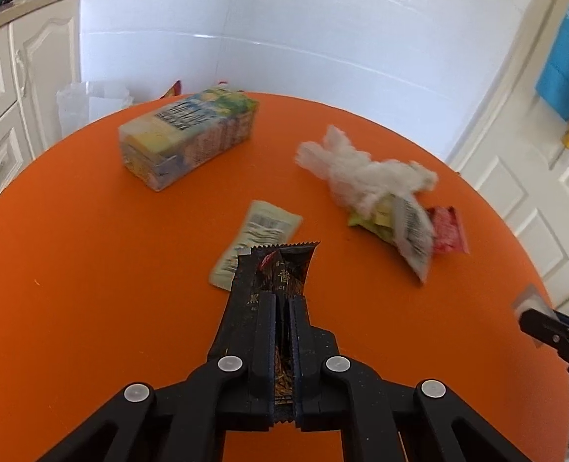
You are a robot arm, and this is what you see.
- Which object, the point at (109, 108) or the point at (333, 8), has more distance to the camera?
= point at (109, 108)
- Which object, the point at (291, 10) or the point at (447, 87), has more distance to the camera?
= point at (447, 87)
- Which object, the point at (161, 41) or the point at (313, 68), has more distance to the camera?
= point at (313, 68)
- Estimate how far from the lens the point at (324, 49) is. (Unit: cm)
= 66.8
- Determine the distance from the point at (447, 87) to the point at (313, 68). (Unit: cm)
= 43.0
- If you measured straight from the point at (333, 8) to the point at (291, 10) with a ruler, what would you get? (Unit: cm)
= 10.3
